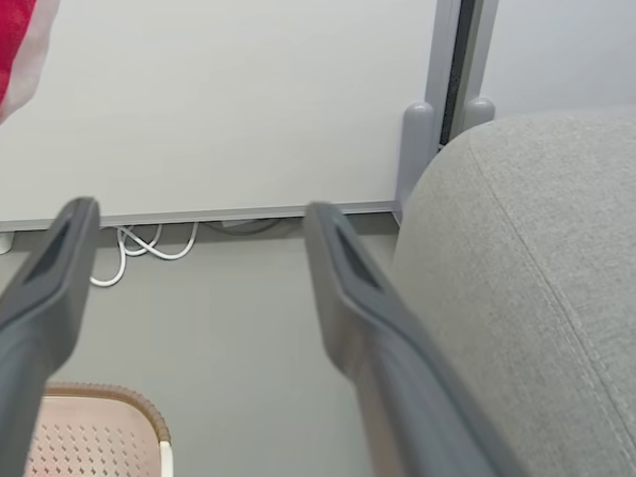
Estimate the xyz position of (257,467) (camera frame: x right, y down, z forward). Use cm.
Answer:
(-6.8, 24.9, 58.8)

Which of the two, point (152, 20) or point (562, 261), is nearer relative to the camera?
point (562, 261)

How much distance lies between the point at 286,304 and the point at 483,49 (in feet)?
1.429

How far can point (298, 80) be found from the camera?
70.1 centimetres

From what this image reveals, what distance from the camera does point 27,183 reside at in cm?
73.6

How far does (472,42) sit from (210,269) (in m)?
0.493

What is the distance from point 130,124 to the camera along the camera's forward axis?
70.3 centimetres

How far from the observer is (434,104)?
754 mm

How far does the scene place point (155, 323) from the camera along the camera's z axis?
735 millimetres

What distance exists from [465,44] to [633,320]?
51.6 centimetres

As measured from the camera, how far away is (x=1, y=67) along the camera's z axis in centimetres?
18.2

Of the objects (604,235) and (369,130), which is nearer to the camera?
(604,235)

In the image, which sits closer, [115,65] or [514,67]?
[115,65]

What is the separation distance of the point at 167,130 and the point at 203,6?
0.603 ft

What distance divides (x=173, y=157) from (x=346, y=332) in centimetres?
70.9

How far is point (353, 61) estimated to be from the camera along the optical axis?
0.696 m

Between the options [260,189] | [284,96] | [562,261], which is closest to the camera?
[562,261]

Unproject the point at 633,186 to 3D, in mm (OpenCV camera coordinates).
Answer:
(196, -34, 370)

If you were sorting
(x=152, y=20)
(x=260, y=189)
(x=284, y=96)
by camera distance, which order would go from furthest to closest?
(x=260, y=189) > (x=284, y=96) > (x=152, y=20)

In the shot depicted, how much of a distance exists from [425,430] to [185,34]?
662mm

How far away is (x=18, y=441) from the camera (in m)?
0.066

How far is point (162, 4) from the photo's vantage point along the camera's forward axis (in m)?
0.610

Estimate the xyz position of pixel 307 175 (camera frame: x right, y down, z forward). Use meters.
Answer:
(-0.018, -0.095, 0.797)
